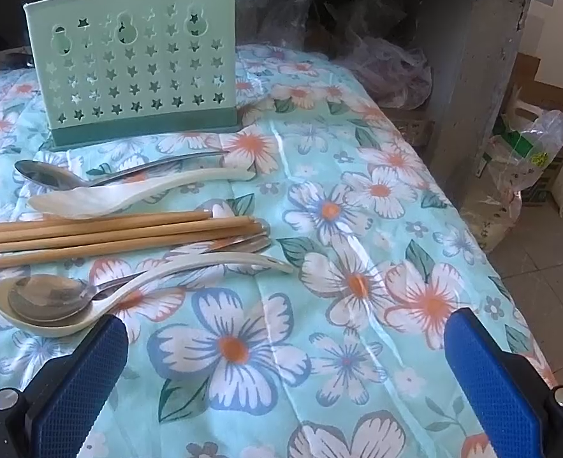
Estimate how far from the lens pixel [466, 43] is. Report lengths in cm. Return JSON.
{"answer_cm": 57.7}
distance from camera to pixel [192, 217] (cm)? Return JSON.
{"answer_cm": 25.0}
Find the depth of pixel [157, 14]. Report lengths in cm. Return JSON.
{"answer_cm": 27.7}
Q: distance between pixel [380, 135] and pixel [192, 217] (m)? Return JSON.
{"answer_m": 0.229}
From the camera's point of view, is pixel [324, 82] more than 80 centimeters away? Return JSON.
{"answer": false}
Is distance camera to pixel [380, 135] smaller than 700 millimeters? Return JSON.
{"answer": true}
